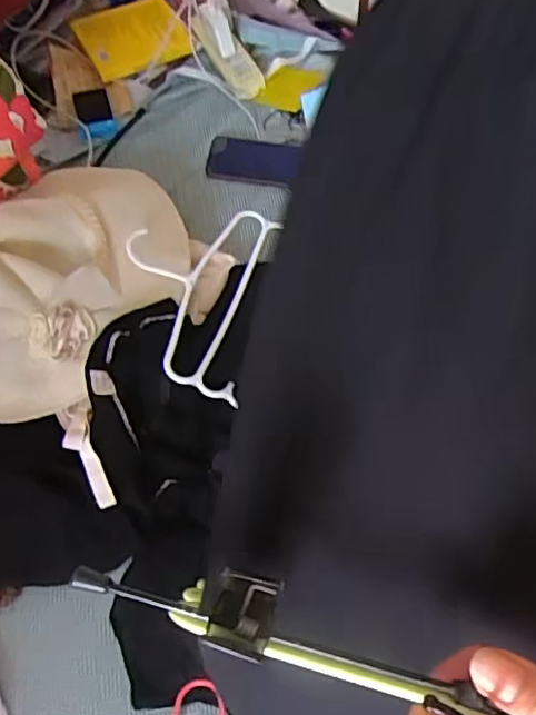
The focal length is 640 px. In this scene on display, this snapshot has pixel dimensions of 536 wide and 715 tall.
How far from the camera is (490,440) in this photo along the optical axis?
24.2 centimetres

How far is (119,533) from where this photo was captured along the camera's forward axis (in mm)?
794

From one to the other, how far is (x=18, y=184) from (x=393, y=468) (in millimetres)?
914

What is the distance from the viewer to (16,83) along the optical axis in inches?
37.34

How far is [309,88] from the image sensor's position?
1.12m

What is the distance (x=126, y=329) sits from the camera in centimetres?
85.1

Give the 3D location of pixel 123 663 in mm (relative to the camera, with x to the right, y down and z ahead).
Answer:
(-170, 364, 754)

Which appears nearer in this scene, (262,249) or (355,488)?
(355,488)

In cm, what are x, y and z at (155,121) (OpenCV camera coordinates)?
(-18.3, -38.7, 111.0)

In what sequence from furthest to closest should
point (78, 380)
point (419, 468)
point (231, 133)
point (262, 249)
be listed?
point (231, 133), point (262, 249), point (78, 380), point (419, 468)

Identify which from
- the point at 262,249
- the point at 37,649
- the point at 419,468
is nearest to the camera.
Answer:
the point at 419,468

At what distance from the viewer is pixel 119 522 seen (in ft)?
2.63

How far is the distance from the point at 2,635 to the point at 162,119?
81.8 centimetres

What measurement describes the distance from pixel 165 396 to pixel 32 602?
29.7cm

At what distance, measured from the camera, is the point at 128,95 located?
46.76 inches

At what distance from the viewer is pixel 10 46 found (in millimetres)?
1180

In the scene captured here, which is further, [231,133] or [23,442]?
[231,133]

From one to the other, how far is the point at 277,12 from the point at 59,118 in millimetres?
444

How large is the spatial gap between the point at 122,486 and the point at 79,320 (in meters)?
0.23

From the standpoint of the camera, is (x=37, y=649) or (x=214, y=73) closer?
(x=37, y=649)

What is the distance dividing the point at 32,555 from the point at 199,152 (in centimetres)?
67.9

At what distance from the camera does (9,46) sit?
1177 mm

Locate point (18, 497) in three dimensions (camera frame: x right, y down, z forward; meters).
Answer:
(-0.305, 0.174, 0.805)
